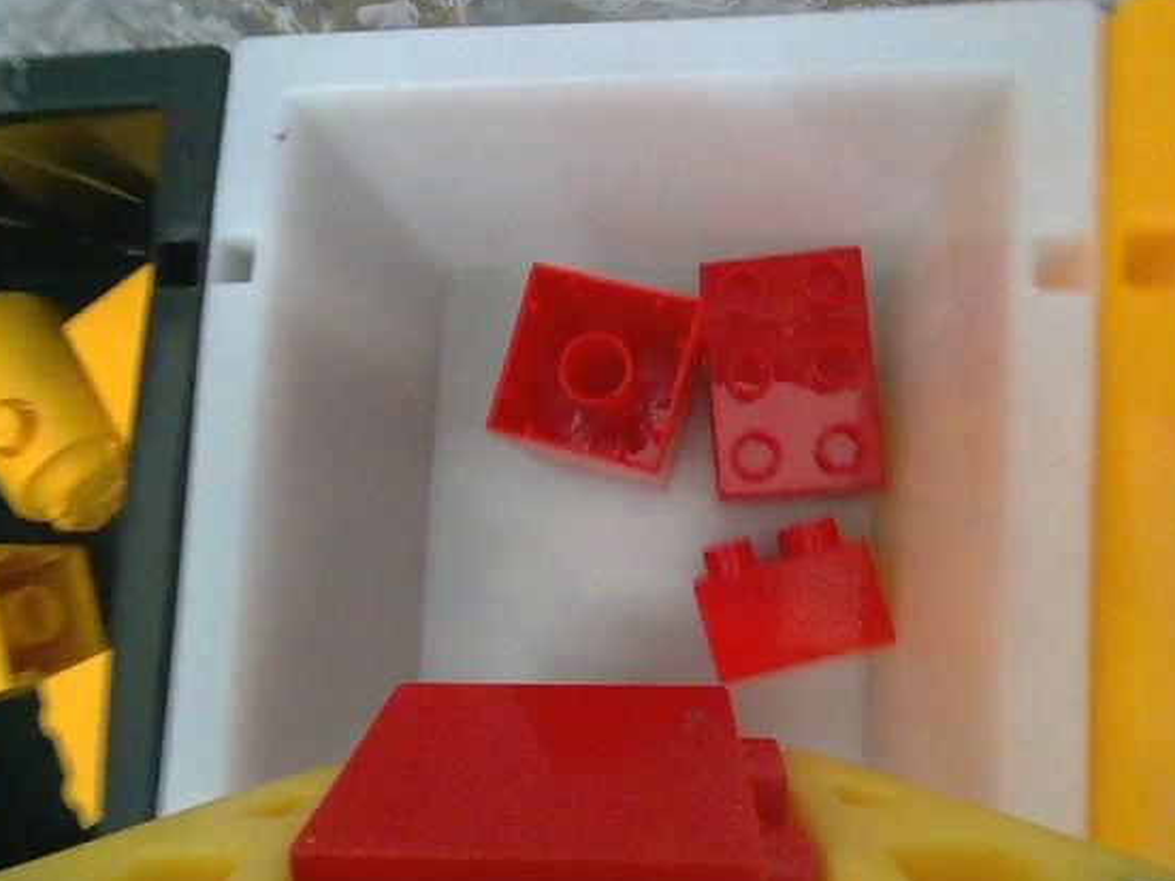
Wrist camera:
(1) Give your best guess for how wide the red lego at (790, 333) is.
Solution: 3.1 centimetres wide.
(2) how long is the red lego at (790, 333) actually, not in the image
Solution: Around 4.7 centimetres long.
(3) Find the depth of the red lego at (790, 333).
Solution: Approximately 16.2 centimetres.
